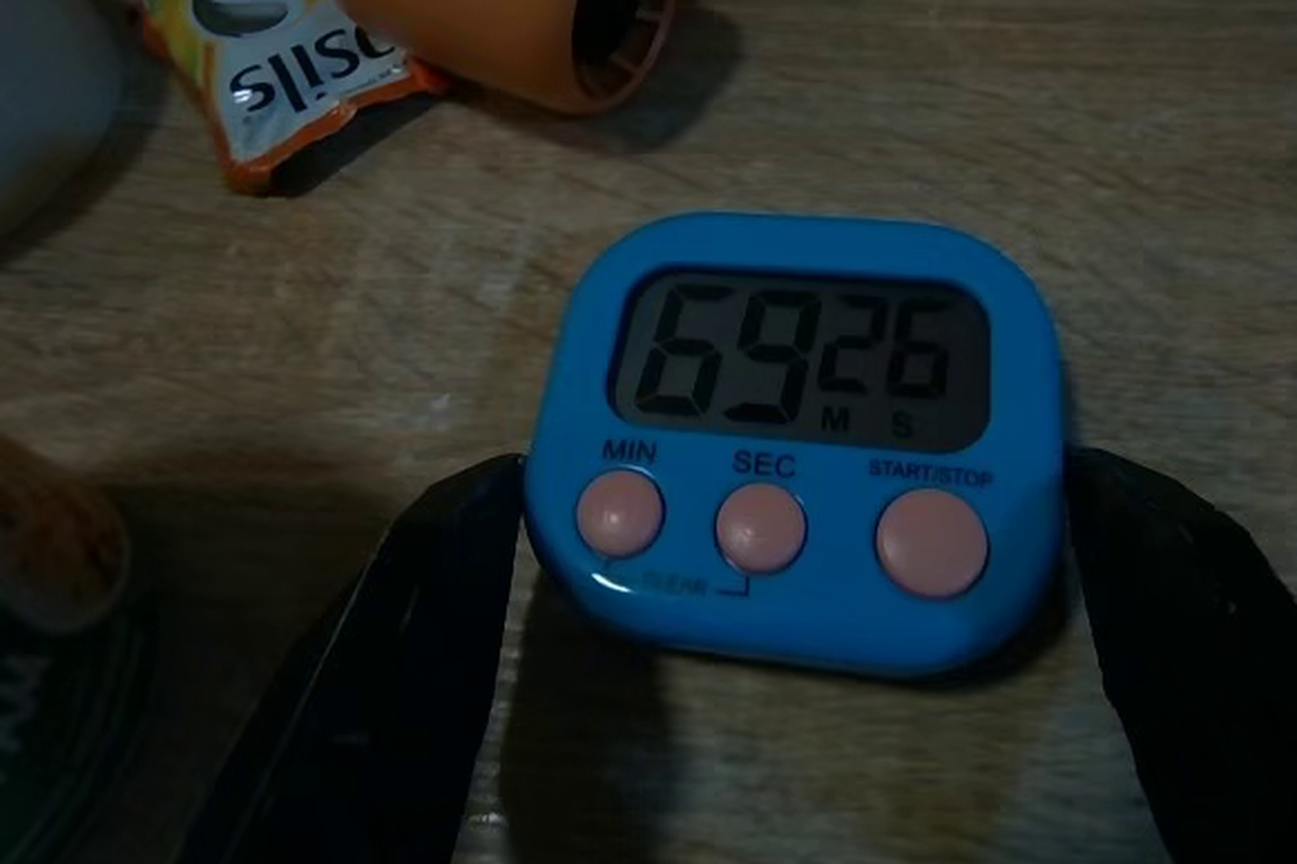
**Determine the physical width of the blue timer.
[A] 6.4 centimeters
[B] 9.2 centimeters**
[A] 6.4 centimeters

